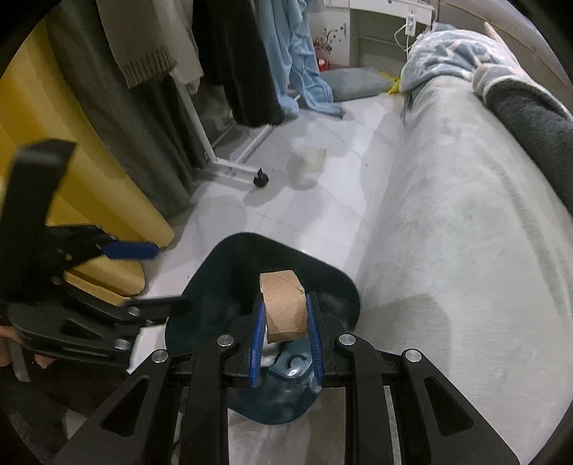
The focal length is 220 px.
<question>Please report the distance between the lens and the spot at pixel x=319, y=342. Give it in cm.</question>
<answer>7.9</answer>
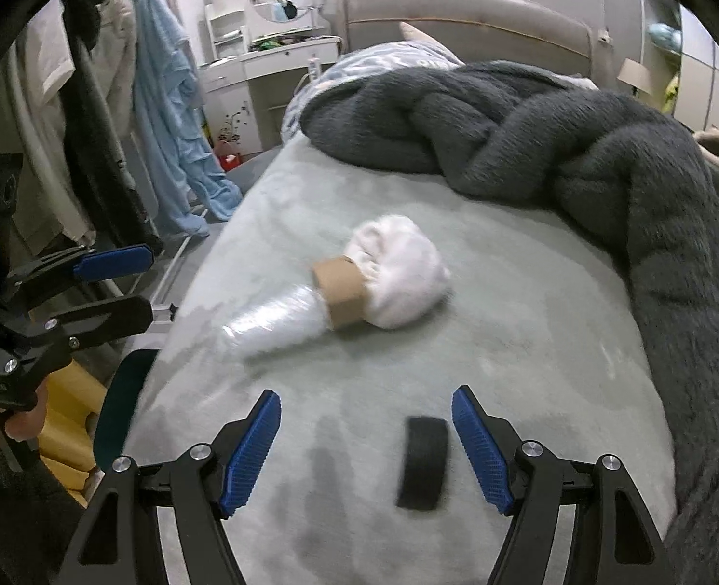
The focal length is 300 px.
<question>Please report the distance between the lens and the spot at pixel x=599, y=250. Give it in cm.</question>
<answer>22.5</answer>
